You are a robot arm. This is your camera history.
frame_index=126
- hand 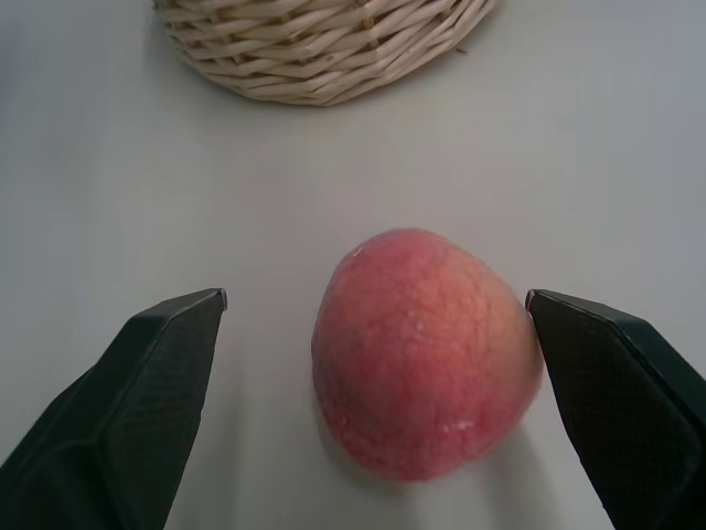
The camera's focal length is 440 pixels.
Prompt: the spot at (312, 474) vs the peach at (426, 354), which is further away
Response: The spot at (312, 474).

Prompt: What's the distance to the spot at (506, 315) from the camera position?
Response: 8.8 centimeters.

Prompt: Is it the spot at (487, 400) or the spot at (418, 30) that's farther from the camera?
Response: The spot at (418, 30).

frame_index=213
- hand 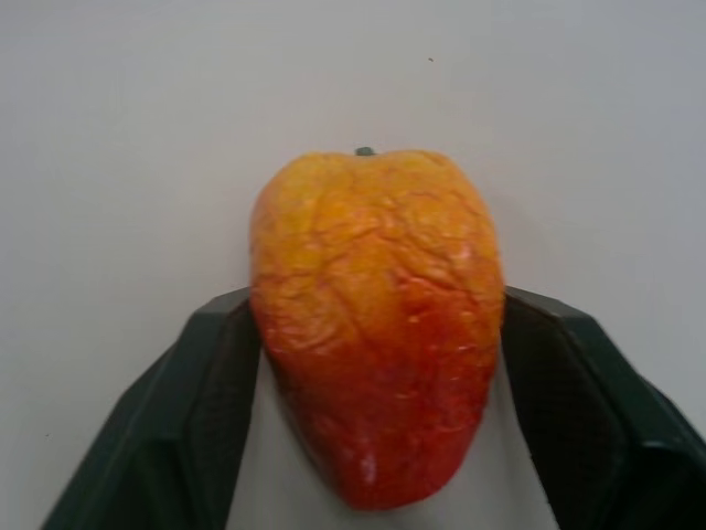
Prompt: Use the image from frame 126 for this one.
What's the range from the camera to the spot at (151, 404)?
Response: 6.4 centimeters.

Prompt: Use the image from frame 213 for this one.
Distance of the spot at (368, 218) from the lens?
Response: 7.4 centimeters.

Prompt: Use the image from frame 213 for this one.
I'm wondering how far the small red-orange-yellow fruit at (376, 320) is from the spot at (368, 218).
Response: 1.7 centimeters.

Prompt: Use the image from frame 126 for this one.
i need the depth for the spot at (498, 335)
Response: 8.5 centimeters.

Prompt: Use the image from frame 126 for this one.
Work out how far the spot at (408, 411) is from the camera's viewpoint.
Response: 8.0 centimeters.

